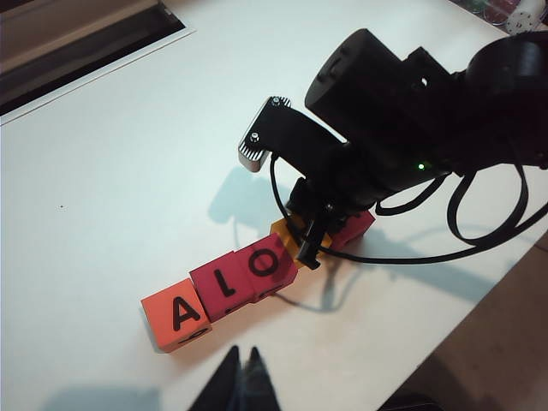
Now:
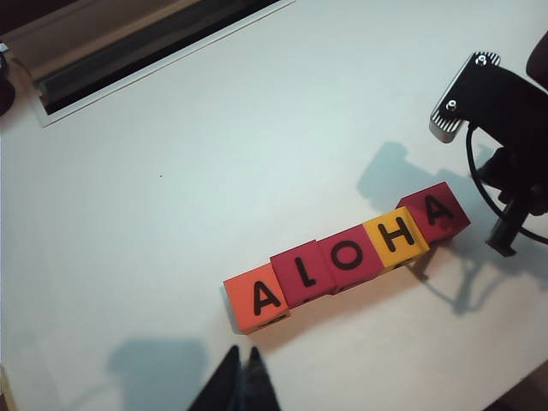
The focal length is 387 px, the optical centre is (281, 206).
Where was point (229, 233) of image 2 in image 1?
[146, 254]
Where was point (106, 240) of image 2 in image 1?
[12, 273]
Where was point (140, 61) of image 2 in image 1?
[43, 87]
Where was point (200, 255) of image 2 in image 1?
[117, 279]
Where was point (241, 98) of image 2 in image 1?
[151, 120]
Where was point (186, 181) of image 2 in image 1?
[98, 205]
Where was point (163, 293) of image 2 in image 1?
[78, 322]
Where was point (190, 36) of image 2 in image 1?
[95, 61]
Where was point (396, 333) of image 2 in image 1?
[314, 331]
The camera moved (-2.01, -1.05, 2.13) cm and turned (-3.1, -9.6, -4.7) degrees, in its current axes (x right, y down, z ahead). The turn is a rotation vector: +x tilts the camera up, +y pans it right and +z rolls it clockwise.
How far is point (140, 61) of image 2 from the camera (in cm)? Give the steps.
In image 1: (43, 87)
Lens distortion: small
With the camera's turn undone = (43, 87) rotated by (3.1, 9.6, 4.7) degrees = (132, 59)
Disparity in x = 132 - 140 = -8 px, too small to triangulate
Depth by eye ≈ 55.1 cm
